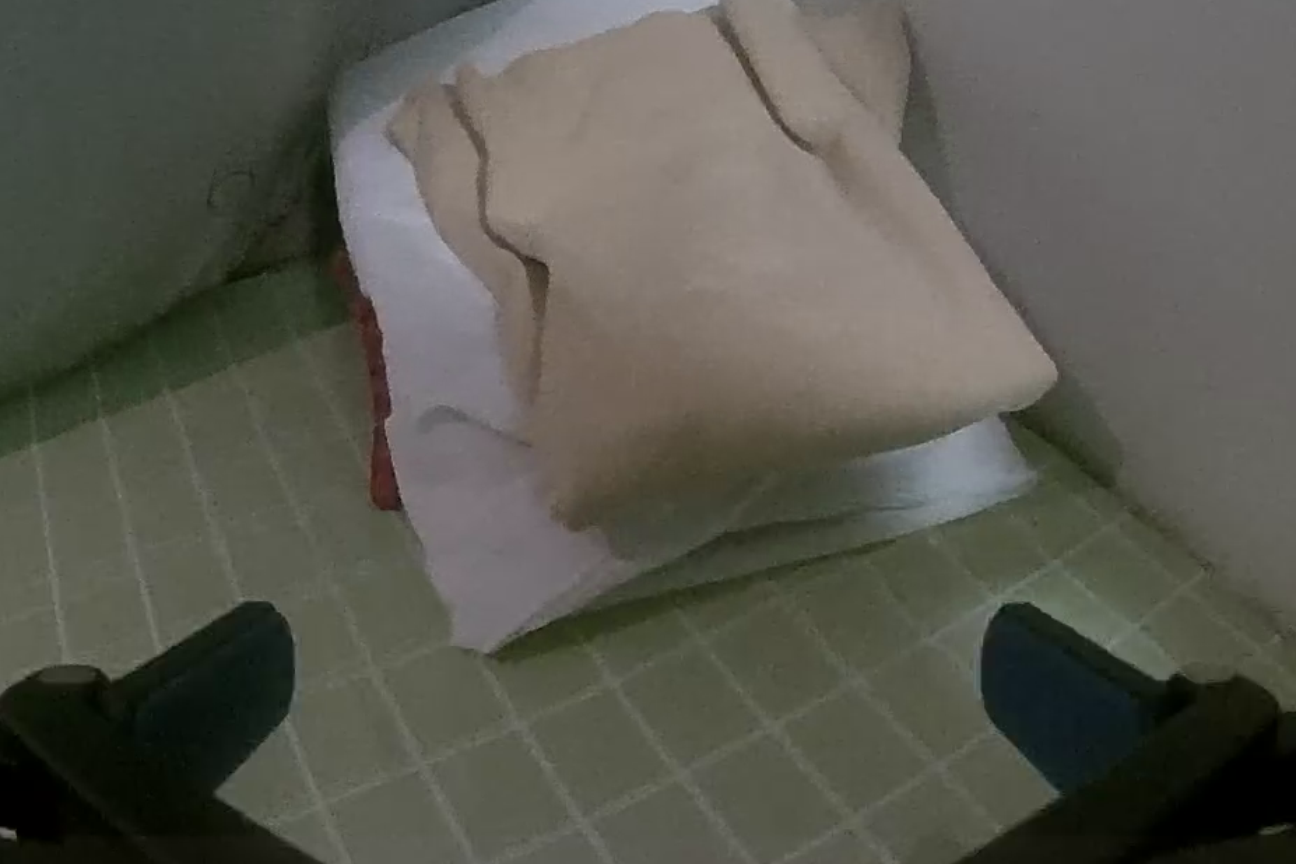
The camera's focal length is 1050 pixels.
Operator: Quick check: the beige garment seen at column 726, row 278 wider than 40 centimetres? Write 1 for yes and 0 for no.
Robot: 0
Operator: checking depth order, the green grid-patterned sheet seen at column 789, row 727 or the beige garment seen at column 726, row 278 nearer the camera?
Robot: green grid-patterned sheet
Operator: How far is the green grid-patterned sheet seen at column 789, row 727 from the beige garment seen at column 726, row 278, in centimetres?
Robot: 17.9
